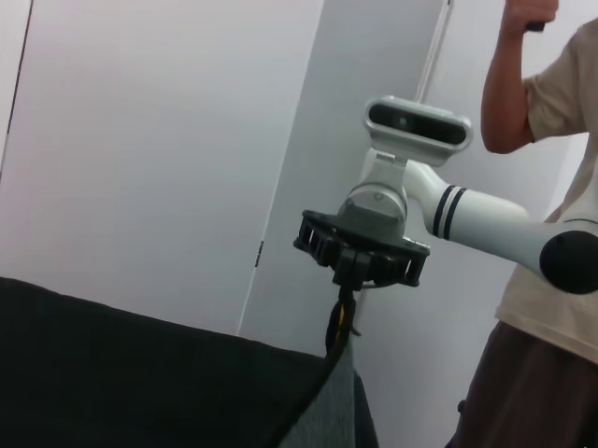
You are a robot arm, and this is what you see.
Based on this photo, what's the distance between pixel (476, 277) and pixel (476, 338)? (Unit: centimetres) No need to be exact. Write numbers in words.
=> Fifteen centimetres
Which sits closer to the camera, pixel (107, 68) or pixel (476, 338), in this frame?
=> Pixel (107, 68)
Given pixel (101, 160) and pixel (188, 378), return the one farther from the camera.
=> Pixel (101, 160)
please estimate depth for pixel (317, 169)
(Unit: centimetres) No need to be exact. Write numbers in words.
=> One hundred seventeen centimetres
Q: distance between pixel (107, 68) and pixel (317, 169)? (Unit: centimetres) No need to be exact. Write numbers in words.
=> Forty-nine centimetres
